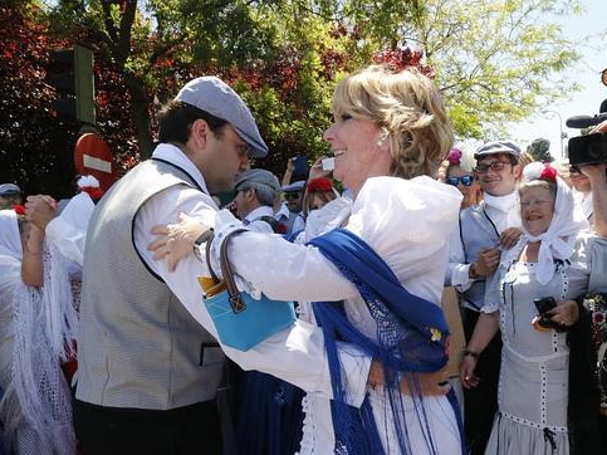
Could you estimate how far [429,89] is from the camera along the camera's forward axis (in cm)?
183

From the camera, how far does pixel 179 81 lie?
918 cm

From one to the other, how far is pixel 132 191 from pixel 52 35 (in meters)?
6.88

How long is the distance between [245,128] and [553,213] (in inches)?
76.7

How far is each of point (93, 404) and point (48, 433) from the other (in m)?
1.56

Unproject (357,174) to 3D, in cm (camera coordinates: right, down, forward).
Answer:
(17, -17, 183)

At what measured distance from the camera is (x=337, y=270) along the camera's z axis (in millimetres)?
1460

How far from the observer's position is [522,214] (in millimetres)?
3308

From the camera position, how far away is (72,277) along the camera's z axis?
333 centimetres

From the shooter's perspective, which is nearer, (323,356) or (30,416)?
(323,356)

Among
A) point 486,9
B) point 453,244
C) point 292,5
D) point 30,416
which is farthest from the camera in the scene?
point 486,9

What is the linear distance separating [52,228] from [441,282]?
2065mm

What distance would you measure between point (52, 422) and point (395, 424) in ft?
7.99

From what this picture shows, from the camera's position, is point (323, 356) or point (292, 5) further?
point (292, 5)

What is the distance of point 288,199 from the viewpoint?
716 cm

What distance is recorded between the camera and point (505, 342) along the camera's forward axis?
10.6ft

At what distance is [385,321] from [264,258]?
368 millimetres

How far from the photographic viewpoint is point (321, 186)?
4870 millimetres

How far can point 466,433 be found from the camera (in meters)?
3.68

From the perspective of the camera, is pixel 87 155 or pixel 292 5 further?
pixel 292 5

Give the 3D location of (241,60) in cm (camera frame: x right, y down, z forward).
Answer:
(-74, -202, 712)

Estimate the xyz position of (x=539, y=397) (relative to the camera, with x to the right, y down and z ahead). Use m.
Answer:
(1.22, 0.88, 3.02)

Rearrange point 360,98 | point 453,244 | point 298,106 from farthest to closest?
1. point 298,106
2. point 453,244
3. point 360,98
